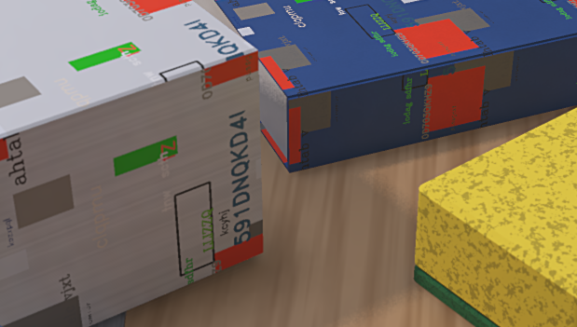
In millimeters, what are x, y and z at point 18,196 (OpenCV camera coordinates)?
(-75, 9, 352)

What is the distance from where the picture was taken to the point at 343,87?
451mm

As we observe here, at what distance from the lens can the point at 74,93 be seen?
1.168ft

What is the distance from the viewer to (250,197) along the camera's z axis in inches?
15.92

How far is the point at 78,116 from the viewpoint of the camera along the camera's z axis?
0.351 metres

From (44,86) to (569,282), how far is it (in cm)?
15.6

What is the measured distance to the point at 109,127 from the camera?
358mm

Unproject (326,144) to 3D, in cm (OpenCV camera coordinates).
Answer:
(1.4, -0.7, 46.2)

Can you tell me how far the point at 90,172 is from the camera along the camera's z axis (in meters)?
0.363

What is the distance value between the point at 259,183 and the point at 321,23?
4.13 inches

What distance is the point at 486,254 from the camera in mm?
376

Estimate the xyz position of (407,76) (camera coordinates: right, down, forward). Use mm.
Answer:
(43, -31, 459)

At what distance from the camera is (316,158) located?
0.464 metres

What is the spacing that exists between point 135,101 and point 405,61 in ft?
0.445

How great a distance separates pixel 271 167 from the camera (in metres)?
0.466
